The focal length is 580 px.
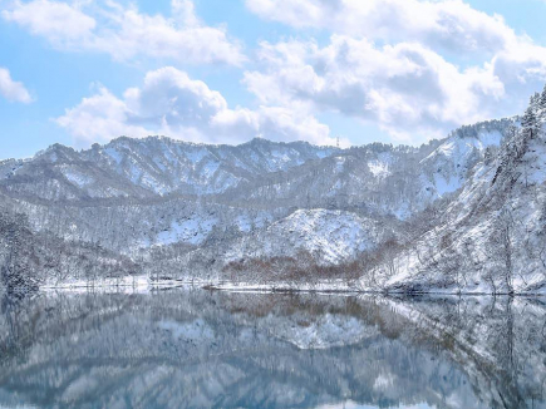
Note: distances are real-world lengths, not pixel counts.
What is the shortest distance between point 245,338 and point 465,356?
31057 mm

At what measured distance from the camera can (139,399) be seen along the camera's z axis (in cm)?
3452

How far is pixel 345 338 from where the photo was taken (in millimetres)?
59727

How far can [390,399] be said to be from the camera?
30817 millimetres

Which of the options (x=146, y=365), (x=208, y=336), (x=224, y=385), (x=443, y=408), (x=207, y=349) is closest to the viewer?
(x=443, y=408)

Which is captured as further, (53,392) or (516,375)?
(53,392)

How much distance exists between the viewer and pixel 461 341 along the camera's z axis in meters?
47.3

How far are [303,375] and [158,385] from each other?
960 cm

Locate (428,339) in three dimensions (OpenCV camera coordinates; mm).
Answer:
(14356, 12513, 51457)

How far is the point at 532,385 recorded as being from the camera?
91.8 ft

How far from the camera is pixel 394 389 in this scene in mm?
33049

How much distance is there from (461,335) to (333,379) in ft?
60.8

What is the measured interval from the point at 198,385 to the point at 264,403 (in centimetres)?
704

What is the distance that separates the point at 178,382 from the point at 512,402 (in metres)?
21.5

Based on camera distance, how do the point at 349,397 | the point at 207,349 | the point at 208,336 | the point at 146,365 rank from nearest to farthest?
1. the point at 349,397
2. the point at 146,365
3. the point at 207,349
4. the point at 208,336

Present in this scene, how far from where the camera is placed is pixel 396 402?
98.4 ft

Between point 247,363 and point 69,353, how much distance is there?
57.9 feet

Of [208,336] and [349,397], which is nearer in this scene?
[349,397]

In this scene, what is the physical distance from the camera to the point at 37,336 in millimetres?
69396

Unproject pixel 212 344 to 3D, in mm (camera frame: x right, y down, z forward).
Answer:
(-5949, 14552, 61359)

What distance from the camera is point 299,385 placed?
121 feet

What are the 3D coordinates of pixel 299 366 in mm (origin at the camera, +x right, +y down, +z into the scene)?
(2122, 12597, 44574)

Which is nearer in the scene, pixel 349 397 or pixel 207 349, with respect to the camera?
pixel 349 397
